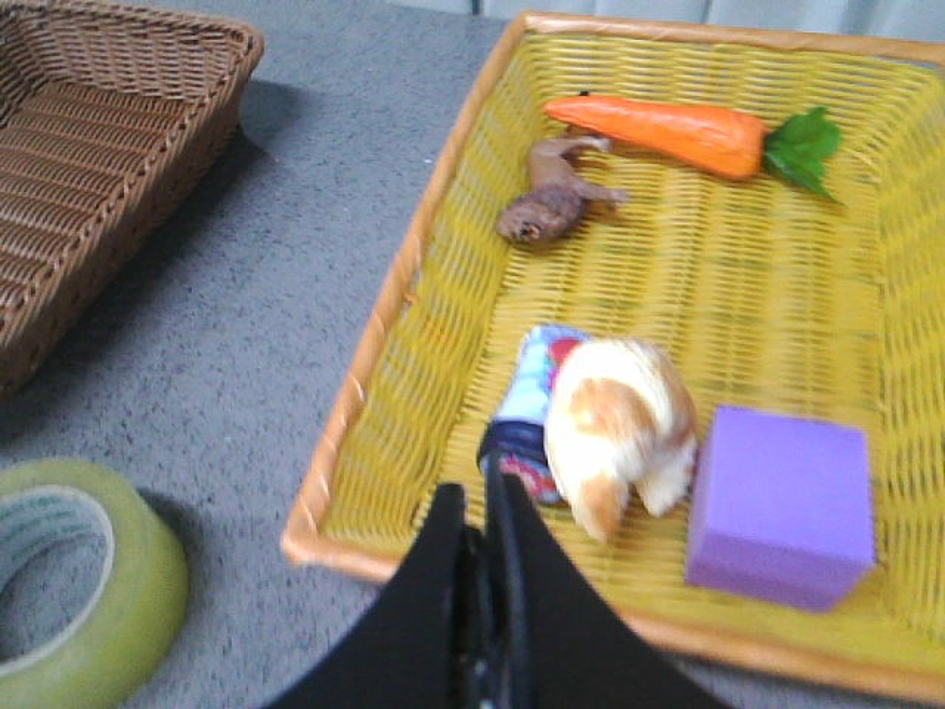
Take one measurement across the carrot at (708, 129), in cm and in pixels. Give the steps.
Real size ≈ 18.5 cm
Edges: (550, 101), (832, 152)
Size in the image = √((832 - 550)² + (152 - 101)²) = 287 px
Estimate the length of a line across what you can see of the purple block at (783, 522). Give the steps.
Real size ≈ 7.5 cm
Edges: (771, 600), (801, 419)
Size in the image = √((801 - 771)² + (600 - 419)²) = 183 px
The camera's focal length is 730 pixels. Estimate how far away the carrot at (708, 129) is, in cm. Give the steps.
Distance from the camera = focal length · real size / size in the image = 730 · 18.5 / 287 = 47.1 cm
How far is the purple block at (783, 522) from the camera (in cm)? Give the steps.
Distance from the camera = focal length · real size / size in the image = 730 · 7.5 / 183 = 29.9 cm
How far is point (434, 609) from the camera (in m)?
0.077
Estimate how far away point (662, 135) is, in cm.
46.2
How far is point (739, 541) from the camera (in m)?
0.279
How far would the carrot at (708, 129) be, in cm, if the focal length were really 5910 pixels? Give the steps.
Distance from the camera = focal length · real size / size in the image = 5910 · 18.5 / 287 = 381.0 cm
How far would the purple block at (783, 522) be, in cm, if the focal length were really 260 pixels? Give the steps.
Distance from the camera = focal length · real size / size in the image = 260 · 7.5 / 183 = 10.7 cm
